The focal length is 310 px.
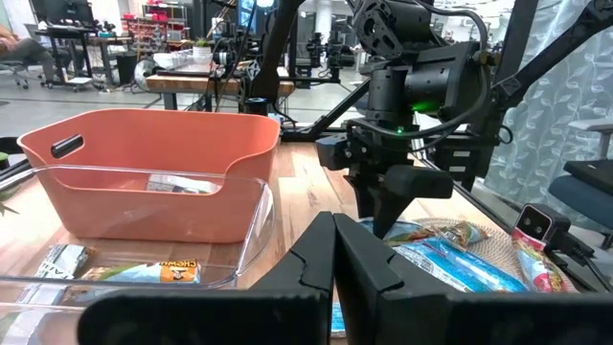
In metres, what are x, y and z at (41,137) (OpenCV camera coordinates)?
(-0.321, -0.046, 0.368)

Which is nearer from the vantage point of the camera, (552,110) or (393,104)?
(393,104)

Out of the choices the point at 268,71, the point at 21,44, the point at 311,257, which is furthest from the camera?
the point at 21,44

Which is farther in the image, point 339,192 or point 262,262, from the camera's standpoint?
point 339,192

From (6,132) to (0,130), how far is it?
2.48 inches

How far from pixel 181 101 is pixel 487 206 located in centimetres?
96.0

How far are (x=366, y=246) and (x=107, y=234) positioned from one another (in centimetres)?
39.4

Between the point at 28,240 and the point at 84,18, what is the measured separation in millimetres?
4470

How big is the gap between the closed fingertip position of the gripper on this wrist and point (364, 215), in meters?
0.289

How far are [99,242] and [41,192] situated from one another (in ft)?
0.638

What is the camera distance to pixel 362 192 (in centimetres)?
37.5

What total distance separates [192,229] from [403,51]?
310 mm

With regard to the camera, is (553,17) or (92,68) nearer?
(553,17)

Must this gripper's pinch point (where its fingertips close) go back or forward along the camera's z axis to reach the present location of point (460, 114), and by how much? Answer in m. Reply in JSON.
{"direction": "forward", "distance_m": 0.179}

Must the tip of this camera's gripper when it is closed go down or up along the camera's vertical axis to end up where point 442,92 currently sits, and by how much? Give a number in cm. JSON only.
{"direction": "up", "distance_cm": 9.8}

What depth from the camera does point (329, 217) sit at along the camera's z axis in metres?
0.099

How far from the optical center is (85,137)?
443mm

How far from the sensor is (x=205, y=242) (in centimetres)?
38.5

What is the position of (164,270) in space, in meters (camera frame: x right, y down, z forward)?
(-0.141, 0.093, 0.301)

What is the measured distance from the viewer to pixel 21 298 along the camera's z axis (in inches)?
10.92

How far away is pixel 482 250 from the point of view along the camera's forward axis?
1.207 feet

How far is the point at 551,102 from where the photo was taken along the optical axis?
1.532 meters

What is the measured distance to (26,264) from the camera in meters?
0.332

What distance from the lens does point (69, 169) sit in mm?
396

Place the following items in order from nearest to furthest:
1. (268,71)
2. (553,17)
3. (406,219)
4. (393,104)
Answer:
1. (393,104)
2. (406,219)
3. (268,71)
4. (553,17)

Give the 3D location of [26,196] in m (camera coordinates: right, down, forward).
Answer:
(-0.419, 0.031, 0.454)

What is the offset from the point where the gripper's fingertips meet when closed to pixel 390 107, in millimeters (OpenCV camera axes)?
(80, -95, 236)
